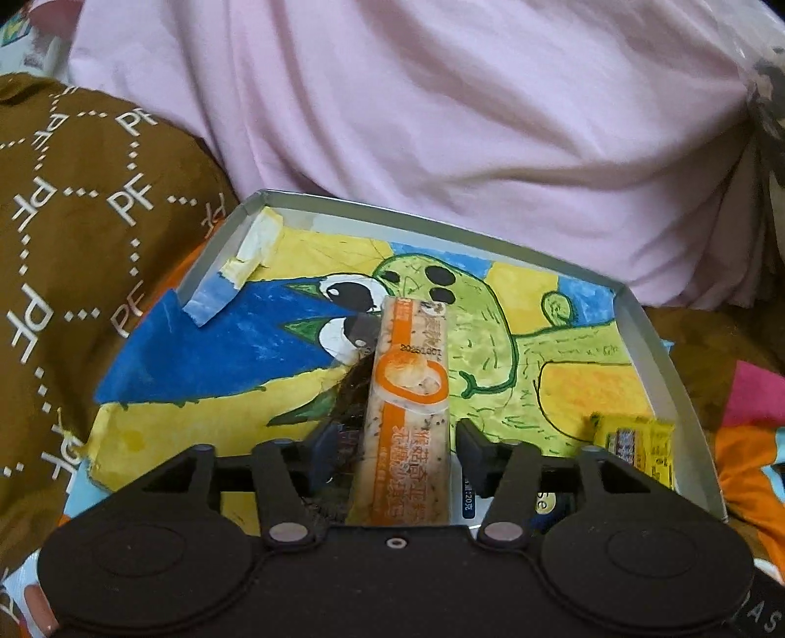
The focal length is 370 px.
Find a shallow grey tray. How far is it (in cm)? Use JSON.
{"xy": [652, 354], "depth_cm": 26.2}
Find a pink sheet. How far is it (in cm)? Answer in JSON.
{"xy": [441, 122], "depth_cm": 25.9}
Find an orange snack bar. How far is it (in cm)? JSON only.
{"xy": [406, 407], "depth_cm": 15.2}
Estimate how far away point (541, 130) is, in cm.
25.2
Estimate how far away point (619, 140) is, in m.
0.251
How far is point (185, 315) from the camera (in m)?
0.182
